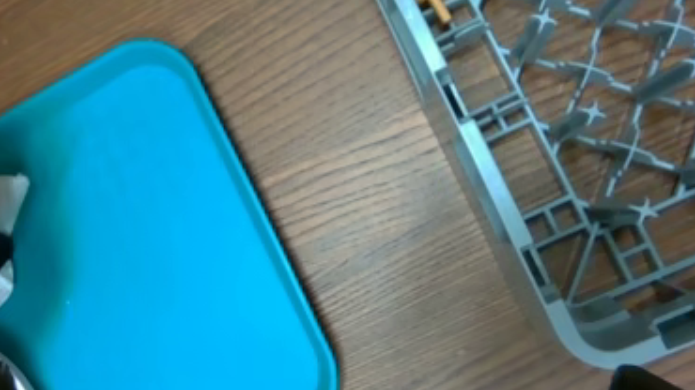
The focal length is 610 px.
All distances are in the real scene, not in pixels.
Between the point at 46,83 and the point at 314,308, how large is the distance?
0.267 meters

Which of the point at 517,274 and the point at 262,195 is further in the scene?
the point at 262,195

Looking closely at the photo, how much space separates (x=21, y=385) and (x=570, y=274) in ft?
1.278

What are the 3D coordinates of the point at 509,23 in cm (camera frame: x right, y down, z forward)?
(10.4, -11.1, 39.5)

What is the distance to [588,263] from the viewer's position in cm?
38.5

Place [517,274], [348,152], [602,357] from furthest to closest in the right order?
1. [348,152]
2. [517,274]
3. [602,357]

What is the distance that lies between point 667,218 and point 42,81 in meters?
0.446

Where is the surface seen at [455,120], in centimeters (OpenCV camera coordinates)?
(5.3, -3.7, 30.5)

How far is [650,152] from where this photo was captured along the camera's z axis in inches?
14.78

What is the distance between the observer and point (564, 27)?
0.389 m

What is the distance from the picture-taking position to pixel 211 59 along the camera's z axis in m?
0.432

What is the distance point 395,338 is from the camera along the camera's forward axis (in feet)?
1.346

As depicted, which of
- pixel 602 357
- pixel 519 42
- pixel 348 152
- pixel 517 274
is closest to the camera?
pixel 602 357

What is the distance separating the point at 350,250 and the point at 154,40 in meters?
0.210

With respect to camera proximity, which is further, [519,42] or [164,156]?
[164,156]

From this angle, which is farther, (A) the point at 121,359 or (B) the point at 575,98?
(A) the point at 121,359

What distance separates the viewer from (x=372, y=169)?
1.357ft

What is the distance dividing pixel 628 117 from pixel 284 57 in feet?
0.737

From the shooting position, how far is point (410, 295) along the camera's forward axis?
409 millimetres

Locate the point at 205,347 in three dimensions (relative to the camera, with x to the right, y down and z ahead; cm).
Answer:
(-10.0, 10.7, 42.6)

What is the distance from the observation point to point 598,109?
384 mm

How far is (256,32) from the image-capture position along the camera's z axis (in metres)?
0.427

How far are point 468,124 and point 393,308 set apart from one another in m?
0.156
